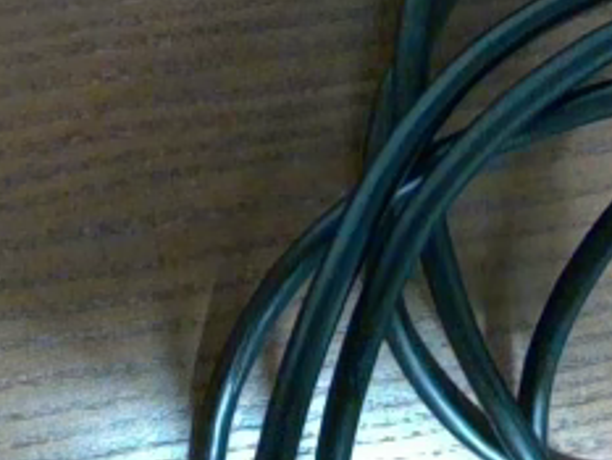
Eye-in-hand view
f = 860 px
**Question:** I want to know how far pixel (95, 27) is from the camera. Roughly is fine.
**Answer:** 11 centimeters

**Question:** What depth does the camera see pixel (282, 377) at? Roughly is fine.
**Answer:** 11 centimeters

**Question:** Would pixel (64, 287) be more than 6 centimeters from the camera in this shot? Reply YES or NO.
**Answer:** YES

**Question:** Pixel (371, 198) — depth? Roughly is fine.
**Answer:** 11 centimeters

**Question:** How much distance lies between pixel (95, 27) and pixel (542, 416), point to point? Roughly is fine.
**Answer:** 8 centimeters

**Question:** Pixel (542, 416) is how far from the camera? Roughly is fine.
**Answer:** 12 centimeters

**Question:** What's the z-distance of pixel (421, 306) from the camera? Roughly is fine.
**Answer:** 12 centimeters

